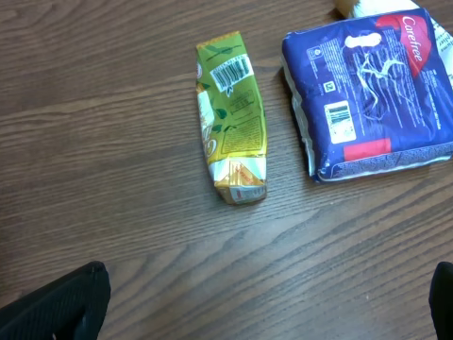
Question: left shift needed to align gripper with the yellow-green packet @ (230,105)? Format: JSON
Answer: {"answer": true}

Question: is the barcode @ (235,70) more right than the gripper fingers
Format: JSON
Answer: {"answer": false}

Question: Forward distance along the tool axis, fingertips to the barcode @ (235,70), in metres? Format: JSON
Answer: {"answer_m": 0.183}

